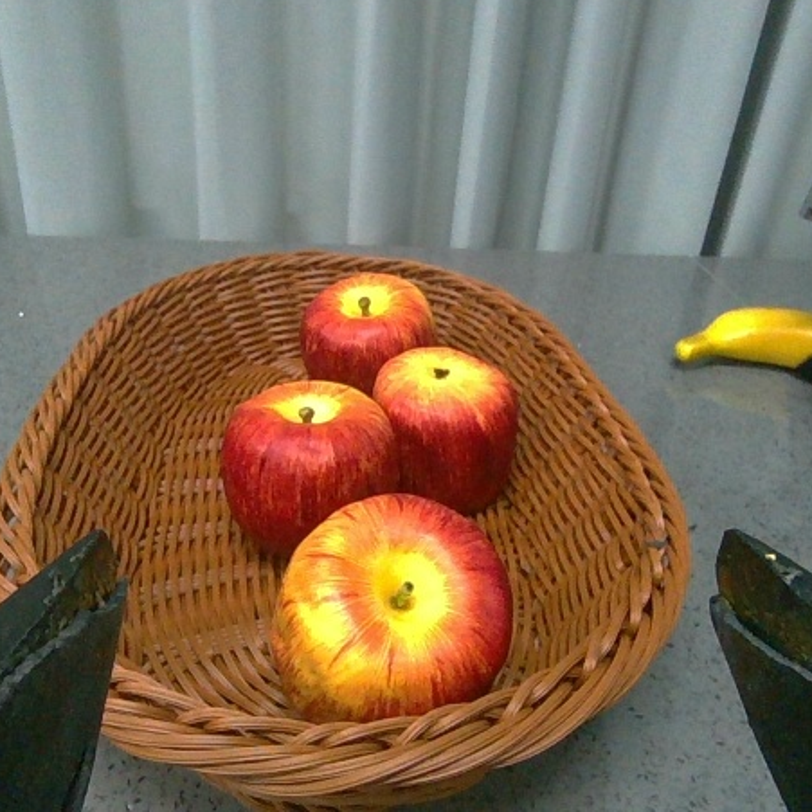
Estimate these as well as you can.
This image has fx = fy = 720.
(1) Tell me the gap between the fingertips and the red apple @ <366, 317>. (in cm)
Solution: approx. 25.7cm
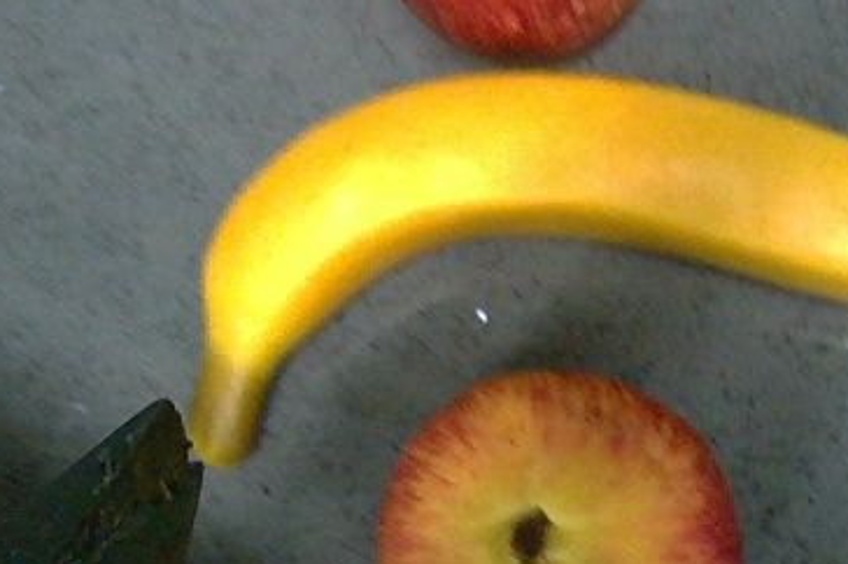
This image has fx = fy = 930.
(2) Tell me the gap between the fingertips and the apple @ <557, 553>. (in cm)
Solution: approx. 6.4cm
